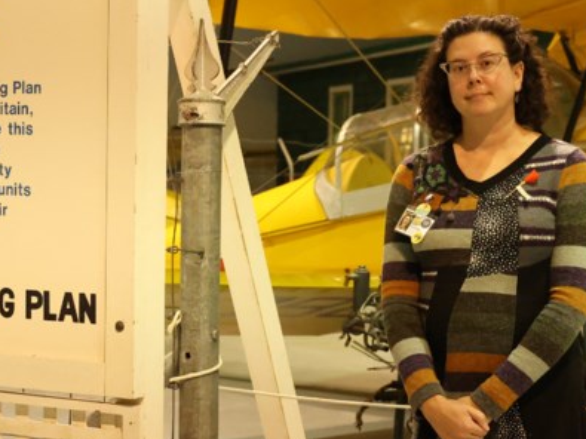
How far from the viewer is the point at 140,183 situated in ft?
6.44

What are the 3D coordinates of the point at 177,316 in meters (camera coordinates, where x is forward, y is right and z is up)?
(2.06, -0.21, -0.18)

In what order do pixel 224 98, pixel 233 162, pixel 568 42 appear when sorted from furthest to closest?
pixel 568 42 > pixel 233 162 > pixel 224 98

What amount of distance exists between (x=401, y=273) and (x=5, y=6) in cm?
92

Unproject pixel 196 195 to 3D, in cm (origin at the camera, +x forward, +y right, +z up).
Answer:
(192, -16, 4)

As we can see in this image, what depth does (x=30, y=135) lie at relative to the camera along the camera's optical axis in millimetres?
2024

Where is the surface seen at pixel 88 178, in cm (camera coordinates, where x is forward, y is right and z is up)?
(200, -36, 7)

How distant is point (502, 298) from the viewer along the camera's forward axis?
214cm

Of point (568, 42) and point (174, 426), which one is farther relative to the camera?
point (568, 42)

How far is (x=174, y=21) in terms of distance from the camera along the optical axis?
85.5 inches

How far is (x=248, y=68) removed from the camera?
202cm

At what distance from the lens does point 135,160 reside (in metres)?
1.95

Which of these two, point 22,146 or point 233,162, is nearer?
point 22,146

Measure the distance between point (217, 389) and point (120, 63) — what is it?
59cm

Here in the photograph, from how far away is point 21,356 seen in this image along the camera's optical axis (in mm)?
2039

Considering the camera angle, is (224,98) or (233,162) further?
(233,162)

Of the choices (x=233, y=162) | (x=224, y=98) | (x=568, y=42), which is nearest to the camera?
(x=224, y=98)

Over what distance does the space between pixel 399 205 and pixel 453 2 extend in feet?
11.0

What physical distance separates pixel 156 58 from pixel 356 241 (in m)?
4.47

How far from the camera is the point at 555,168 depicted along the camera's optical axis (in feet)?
7.08

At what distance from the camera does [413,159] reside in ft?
7.73

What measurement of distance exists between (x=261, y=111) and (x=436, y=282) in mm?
10078

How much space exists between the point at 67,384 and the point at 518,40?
1.10 meters
